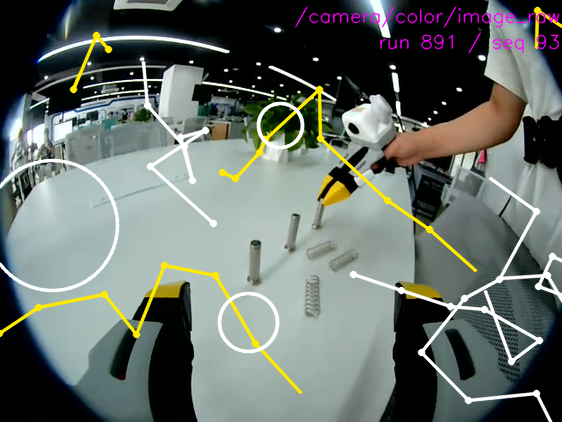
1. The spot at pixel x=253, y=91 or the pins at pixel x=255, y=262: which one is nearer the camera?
pins at pixel x=255, y=262
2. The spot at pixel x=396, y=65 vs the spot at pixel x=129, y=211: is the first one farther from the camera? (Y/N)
Y
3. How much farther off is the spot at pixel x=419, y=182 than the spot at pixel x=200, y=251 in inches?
81.1
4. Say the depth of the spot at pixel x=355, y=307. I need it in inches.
7.4
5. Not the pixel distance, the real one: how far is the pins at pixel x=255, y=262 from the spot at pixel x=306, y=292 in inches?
2.9
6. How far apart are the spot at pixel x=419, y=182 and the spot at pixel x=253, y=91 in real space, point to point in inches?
229.5
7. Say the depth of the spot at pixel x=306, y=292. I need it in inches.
8.0
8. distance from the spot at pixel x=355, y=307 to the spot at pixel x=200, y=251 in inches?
8.5
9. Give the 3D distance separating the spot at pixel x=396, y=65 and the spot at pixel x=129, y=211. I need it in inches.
190.1
